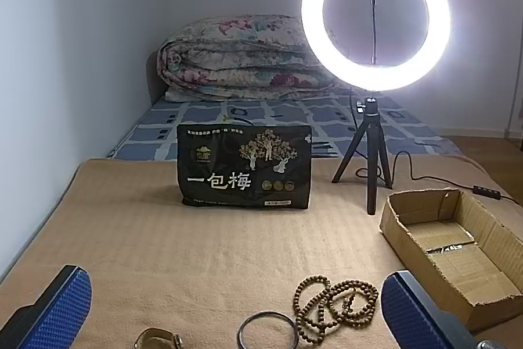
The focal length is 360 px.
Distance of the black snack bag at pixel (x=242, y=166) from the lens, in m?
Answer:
About 0.617 m from the camera.
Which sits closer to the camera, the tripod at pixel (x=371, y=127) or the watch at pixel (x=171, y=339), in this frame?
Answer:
The closer one is the watch.
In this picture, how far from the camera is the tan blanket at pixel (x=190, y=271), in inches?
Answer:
The camera is 19.0 in from the tan blanket at pixel (x=190, y=271).
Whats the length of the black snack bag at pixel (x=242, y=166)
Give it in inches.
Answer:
Probably 9.1 in.
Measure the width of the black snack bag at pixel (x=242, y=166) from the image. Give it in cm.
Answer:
14.0 cm or so.
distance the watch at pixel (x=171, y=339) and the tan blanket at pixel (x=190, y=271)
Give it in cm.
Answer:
Best guess: 12.5 cm.
